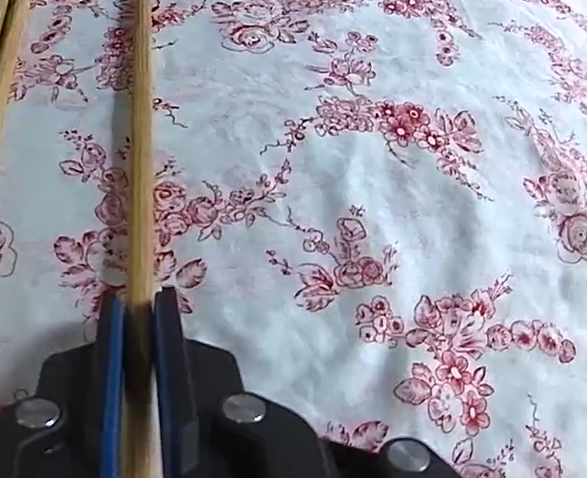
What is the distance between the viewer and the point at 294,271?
0.477ft

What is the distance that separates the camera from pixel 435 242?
158mm

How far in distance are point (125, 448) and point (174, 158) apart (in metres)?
0.087

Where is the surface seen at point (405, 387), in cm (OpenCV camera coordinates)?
(3.0, 3.8, 13.2)

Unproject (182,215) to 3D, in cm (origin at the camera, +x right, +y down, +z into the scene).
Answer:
(-3.1, -0.7, 14.8)

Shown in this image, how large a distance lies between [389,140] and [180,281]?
3.37 inches

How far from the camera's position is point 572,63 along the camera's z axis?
0.753 ft

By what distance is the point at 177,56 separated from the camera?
18.3 centimetres

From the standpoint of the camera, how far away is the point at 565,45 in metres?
0.237

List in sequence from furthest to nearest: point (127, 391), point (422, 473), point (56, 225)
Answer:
point (56, 225) > point (127, 391) > point (422, 473)

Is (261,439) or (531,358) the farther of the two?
(531,358)

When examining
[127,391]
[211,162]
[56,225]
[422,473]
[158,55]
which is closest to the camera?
[422,473]

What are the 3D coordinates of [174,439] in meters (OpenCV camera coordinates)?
(-0.017, 0.032, 0.079)

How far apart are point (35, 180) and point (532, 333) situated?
156mm

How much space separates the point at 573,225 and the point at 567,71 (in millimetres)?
95

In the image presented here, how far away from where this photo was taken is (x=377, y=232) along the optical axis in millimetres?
156

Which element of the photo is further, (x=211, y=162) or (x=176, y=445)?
(x=211, y=162)

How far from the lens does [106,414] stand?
0.265 feet

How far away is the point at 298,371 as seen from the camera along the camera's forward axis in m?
0.131

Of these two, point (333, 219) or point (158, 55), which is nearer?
point (333, 219)

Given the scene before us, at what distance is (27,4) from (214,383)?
0.178 m

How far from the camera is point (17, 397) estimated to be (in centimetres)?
11.2

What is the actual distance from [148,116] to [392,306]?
3.77 inches
